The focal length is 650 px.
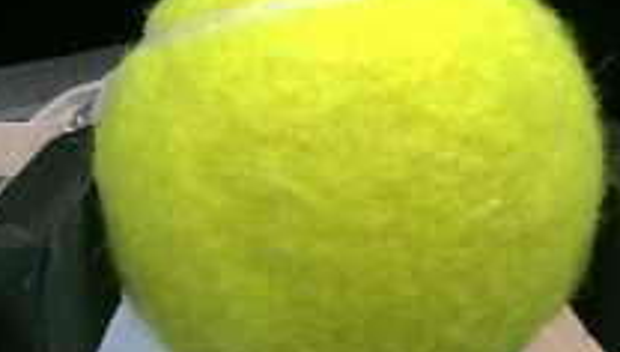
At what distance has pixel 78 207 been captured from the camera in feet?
0.253

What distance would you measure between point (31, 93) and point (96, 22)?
0.652ft

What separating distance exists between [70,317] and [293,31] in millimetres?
42

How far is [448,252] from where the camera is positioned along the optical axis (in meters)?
0.067

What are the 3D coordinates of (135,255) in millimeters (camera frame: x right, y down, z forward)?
(-21, 9, 76)

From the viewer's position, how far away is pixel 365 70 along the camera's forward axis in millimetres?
62

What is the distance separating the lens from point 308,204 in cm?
6.4

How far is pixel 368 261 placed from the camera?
2.59 inches

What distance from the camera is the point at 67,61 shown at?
127.7cm

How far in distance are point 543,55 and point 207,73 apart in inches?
1.43

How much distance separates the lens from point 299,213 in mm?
65

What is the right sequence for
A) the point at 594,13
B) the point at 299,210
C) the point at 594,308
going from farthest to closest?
1. the point at 594,13
2. the point at 594,308
3. the point at 299,210

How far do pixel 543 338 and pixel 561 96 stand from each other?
14.67 inches

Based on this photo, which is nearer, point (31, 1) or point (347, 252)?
point (347, 252)

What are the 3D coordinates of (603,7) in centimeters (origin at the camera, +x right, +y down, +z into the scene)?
(63.3, -36.5, 140.4)

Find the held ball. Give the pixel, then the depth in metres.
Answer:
(350,168), 0.063 metres

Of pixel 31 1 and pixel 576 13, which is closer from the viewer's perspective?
pixel 31 1

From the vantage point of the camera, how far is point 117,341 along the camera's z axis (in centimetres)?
34.7
